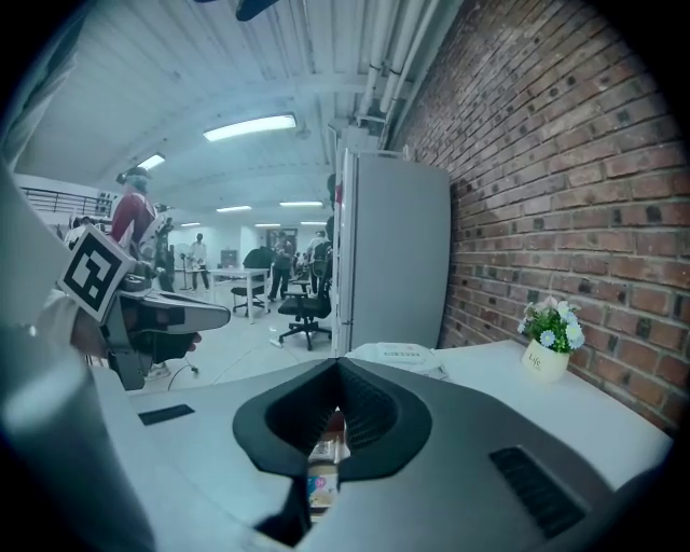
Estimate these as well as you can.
(1) Looking at this photo, would you say the spot at x=258, y=217 is nearer to the camera than the spot at x=436, y=193?
Solution: no
(2) Work out which of the spot at x=401, y=363 and the spot at x=399, y=268 is closer to the camera. Answer in a sentence.
Solution: Pretty sure it's the spot at x=401, y=363.
(3) How far is the spot at x=436, y=193 away from the spot at x=401, y=363? Tell me briefly.
Solution: approx 31.3 inches
(4) what depth is the spot at x=439, y=245 at
Answer in a sentence.
Solution: I'd say 28.6 inches.
